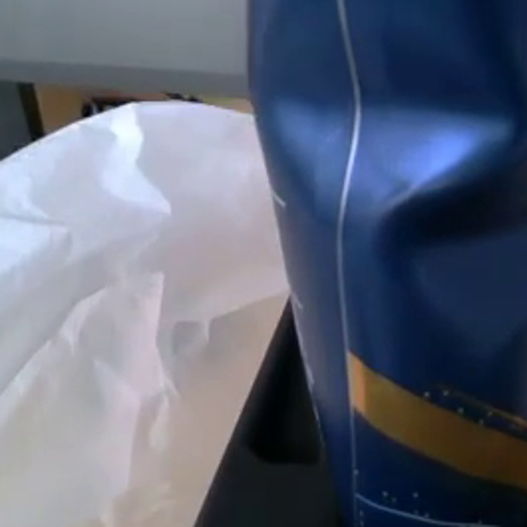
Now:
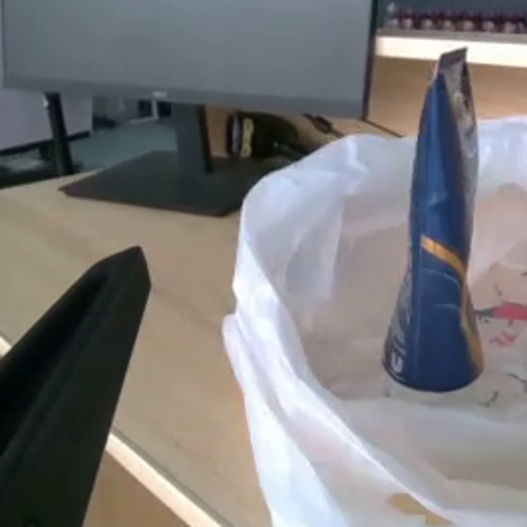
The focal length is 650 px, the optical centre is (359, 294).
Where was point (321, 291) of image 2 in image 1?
[120, 477]
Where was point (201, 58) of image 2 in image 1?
[9, 10]
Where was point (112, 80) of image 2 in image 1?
out of view
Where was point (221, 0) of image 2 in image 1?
out of view
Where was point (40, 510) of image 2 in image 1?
on the gripper
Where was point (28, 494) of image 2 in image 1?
on the gripper
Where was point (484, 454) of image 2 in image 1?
out of view
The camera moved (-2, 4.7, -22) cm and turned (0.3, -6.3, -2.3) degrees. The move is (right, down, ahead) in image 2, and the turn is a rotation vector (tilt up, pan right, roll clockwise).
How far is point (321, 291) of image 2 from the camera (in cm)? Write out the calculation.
In image 1: (120, 477)
Lens distortion: small
Without the rotation = (120, 477) rotated by (-0.3, 6.3, 2.3) degrees = (191, 466)
Parallax in y = 466 - 291 = 175 px
Pixels from centre = 466 - 294 = 172 px
Depth = (focal length × move down - pixels from centre × move ahead) / parallax = (650 × 4.7 - 172 × (-22)) / 175 = (3055 - (-3784)) / 175 = 6839 / 175 = 39.1 cm
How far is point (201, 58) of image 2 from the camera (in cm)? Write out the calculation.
In image 1: (9, 10)
Lens distortion: small
Without the rotation = (9, 10) rotated by (-0.3, 6.3, 2.3) degrees = (108, 16)
Parallax in x = 108 - 201 = -93 px
Pixels from centre = 108 - 359 = -251 px
Depth = (focal length × move right - pixels from centre × move ahead) / parallax = (650 × (-2) - (-251) × (-22)) / (-93) = (-1300 - 5522) / (-93) = -6822 / (-93) = 73.4 cm
